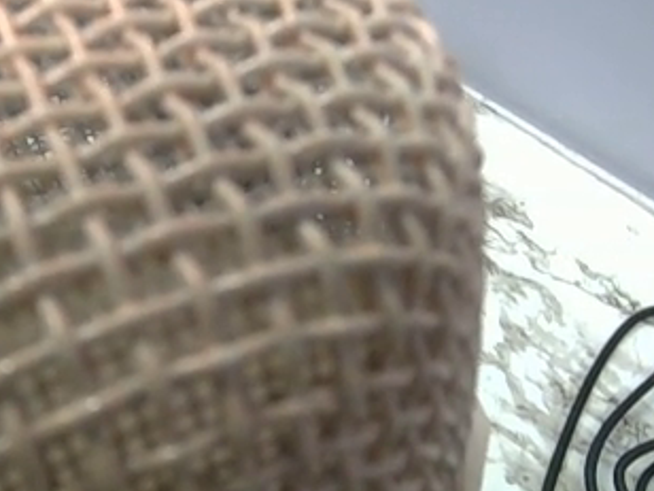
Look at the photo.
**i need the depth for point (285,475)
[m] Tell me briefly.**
Somewhere near 0.055 meters.

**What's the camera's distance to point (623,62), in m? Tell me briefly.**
Its depth is about 0.623 meters.

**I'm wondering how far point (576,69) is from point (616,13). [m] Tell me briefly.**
My estimate is 0.060 meters.

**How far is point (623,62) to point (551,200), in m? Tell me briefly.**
It comes to 0.106 meters.

